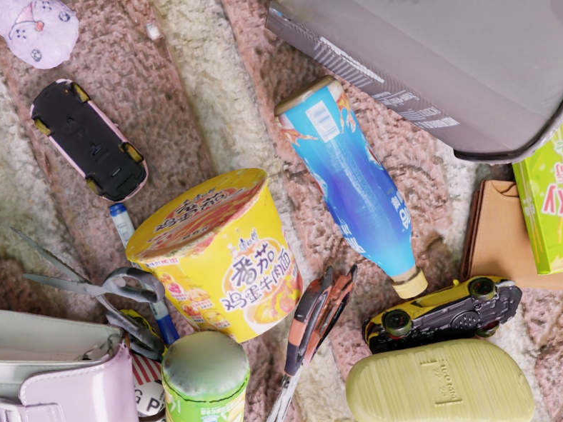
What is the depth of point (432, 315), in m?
0.623
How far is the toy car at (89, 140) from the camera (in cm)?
58.8
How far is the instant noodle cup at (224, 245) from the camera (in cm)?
57.7
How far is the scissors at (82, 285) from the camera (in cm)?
57.9
